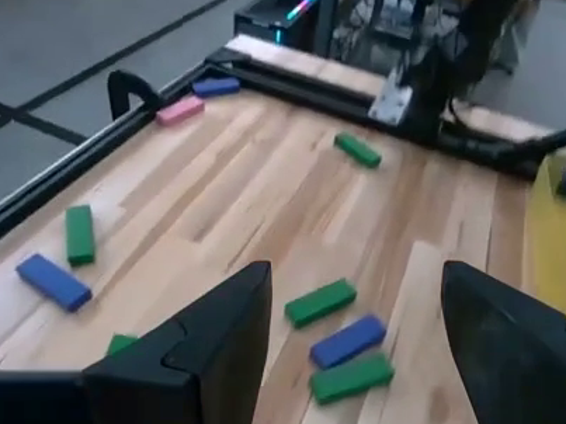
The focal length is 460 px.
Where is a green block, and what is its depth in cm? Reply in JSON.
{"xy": [340, 382], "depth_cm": 40.0}
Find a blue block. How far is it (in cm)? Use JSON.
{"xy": [41, 273], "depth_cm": 43.5}
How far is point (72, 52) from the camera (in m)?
2.489
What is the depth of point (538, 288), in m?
0.528
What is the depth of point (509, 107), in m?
2.583
